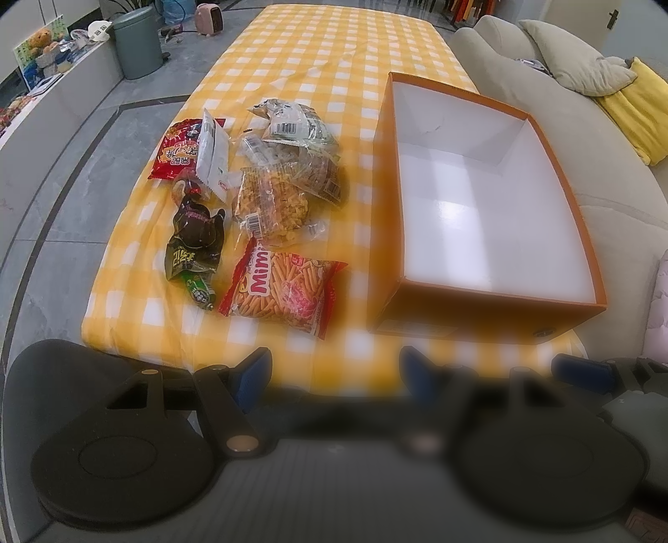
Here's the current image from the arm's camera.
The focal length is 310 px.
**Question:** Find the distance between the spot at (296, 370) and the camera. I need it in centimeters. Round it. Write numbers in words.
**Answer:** twenty-eight centimetres

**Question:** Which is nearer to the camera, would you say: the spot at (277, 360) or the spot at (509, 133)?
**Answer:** the spot at (277, 360)

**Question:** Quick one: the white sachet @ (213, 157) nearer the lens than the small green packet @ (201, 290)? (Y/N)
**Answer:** N

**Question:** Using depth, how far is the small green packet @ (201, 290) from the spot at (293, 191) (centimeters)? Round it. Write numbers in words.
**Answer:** fourteen centimetres

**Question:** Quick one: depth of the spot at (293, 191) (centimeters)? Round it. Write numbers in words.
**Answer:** thirty-three centimetres

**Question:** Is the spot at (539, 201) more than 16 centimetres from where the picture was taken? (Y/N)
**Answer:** Y

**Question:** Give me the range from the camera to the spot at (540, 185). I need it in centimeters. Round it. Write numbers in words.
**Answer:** thirty-two centimetres

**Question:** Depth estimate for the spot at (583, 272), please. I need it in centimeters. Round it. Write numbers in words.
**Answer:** twenty-four centimetres

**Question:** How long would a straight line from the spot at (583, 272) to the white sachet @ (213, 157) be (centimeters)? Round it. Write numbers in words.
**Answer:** forty-three centimetres

